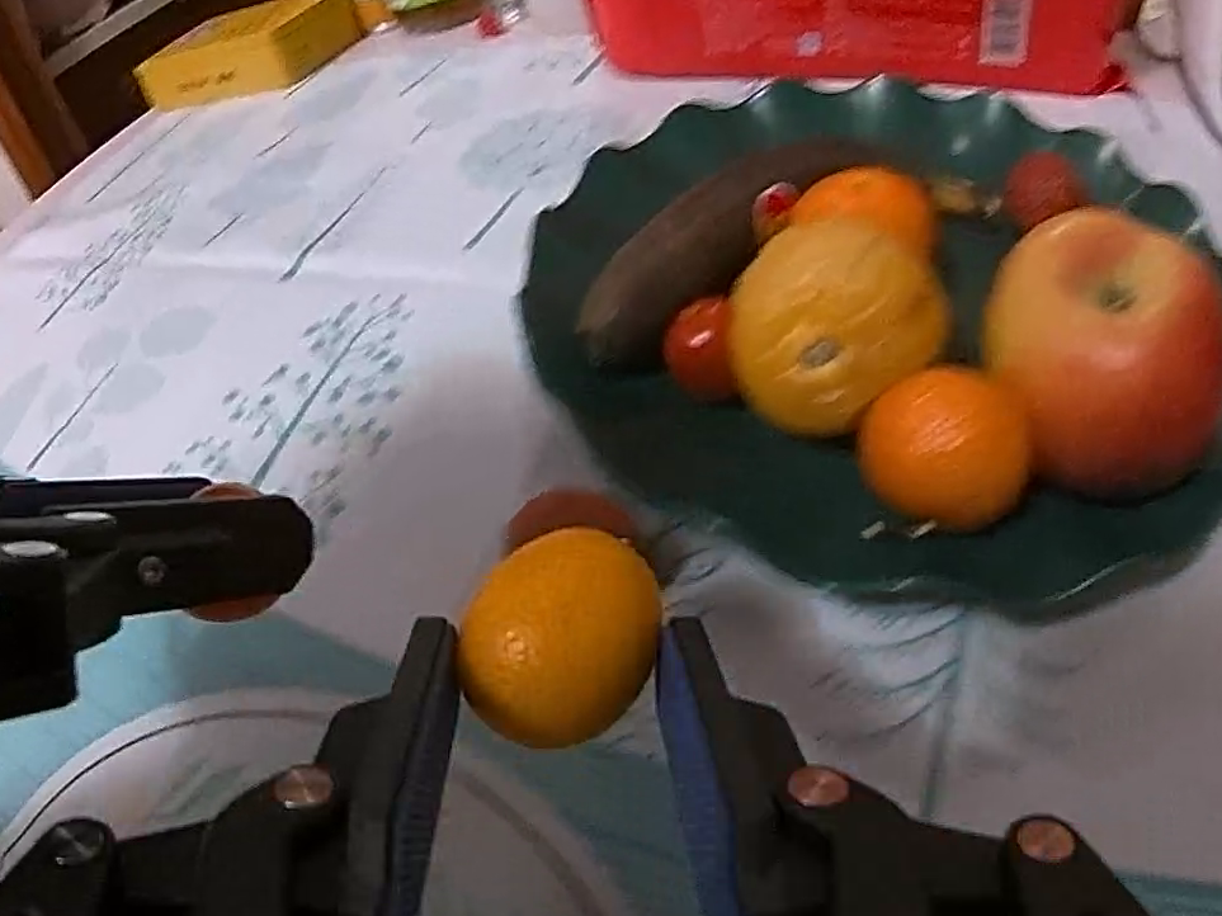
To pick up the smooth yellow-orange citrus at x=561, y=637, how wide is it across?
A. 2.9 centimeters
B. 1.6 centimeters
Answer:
A. 2.9 centimeters
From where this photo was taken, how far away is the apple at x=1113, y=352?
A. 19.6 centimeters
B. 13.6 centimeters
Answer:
B. 13.6 centimeters
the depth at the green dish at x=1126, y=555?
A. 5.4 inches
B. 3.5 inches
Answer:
A. 5.4 inches
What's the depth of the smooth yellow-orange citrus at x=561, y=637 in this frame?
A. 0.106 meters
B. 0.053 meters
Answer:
A. 0.106 meters
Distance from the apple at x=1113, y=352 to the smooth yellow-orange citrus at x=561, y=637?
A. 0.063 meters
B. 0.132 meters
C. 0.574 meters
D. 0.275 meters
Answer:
B. 0.132 meters
